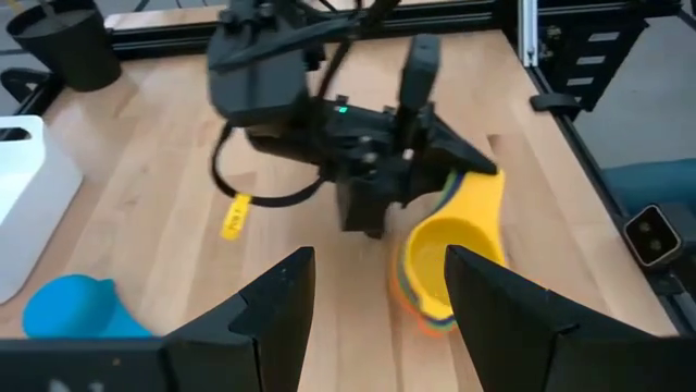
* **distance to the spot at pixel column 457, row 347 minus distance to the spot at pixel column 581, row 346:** 24 cm
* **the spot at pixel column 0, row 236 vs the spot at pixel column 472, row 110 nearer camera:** The spot at pixel column 0, row 236
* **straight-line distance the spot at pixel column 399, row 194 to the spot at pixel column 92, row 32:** 53 cm
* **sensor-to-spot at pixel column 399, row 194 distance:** 29 cm
